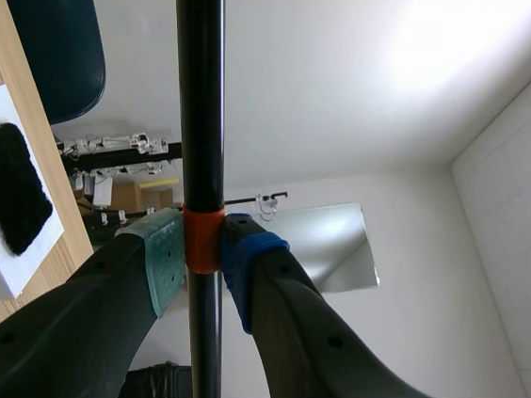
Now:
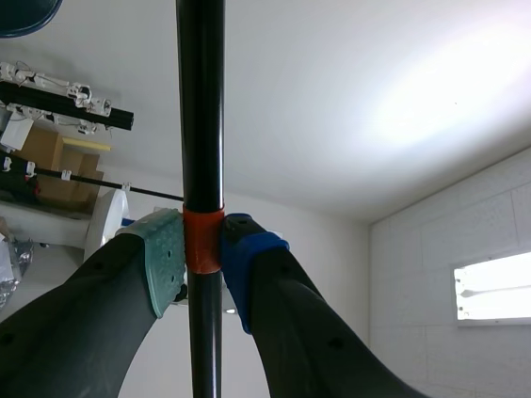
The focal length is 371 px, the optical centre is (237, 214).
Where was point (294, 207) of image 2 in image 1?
[362, 174]
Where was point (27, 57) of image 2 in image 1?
[92, 129]
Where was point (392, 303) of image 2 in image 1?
[497, 235]
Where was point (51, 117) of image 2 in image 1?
[124, 169]
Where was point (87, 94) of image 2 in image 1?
[145, 140]
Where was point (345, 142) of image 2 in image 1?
[386, 94]
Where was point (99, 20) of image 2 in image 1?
[134, 77]
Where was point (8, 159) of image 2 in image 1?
[103, 214]
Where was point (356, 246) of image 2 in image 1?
[439, 190]
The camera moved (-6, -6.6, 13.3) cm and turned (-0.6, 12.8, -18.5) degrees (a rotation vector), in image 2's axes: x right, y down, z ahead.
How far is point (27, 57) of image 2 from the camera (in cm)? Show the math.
Same point in image 1: (92, 129)
Lens distortion: small
With the camera's turn undone = (92, 129) rotated by (0.6, -12.8, 18.5) degrees = (28, 54)
Parallax in y = 54 - 57 = -3 px, too small to triangulate
Estimated depth ~ 154.2 cm
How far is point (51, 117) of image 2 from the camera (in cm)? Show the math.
Same point in image 1: (124, 169)
Lens distortion: small
With the camera's turn undone = (124, 169) rotated by (0.6, -12.8, 18.5) degrees = (50, 110)
Parallax in y = 110 - 117 = -7 px, too small to triangulate
Estimated depth ~ 172.8 cm
